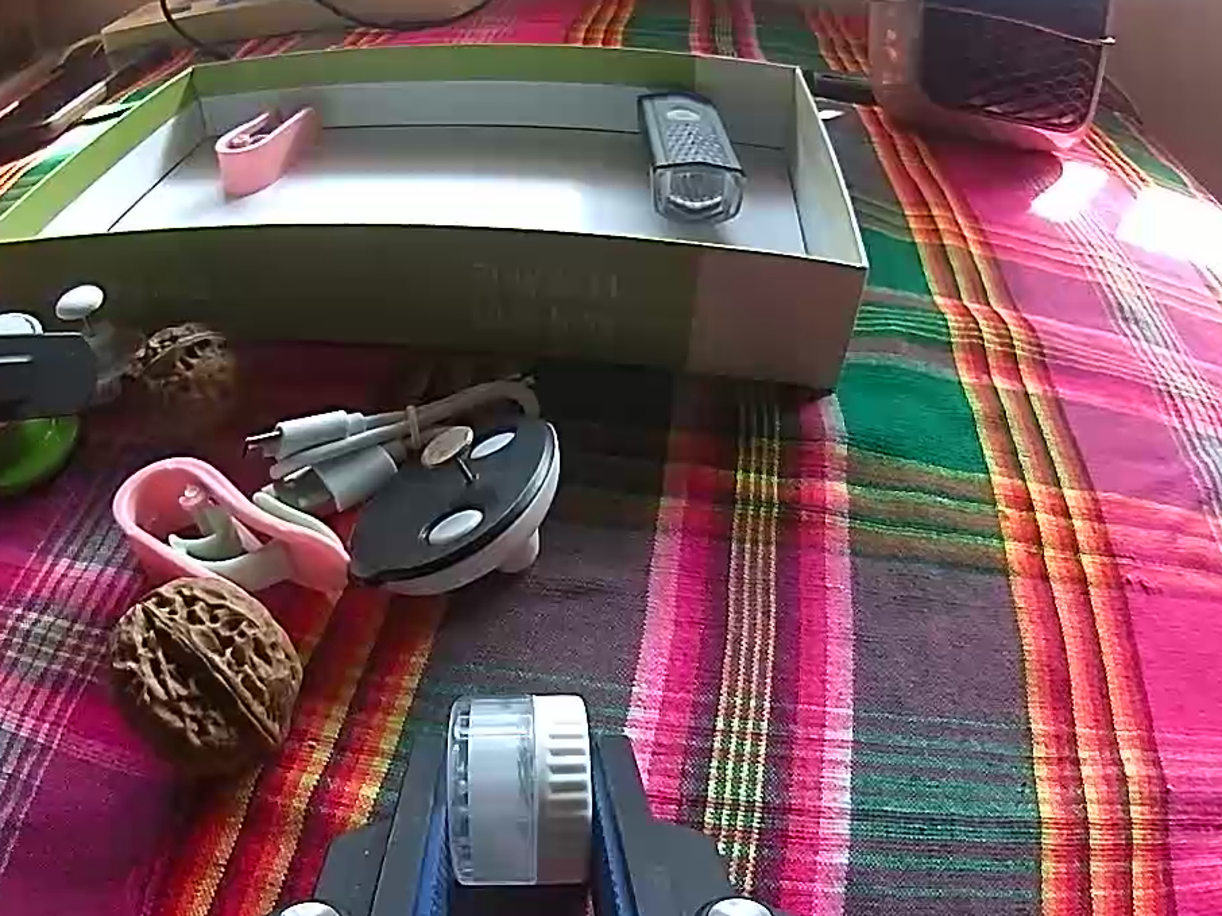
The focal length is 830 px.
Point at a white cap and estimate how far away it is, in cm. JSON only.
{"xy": [564, 789], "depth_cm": 10.4}
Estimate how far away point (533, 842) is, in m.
0.105
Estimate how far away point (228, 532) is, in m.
0.151
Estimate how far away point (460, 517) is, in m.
0.140
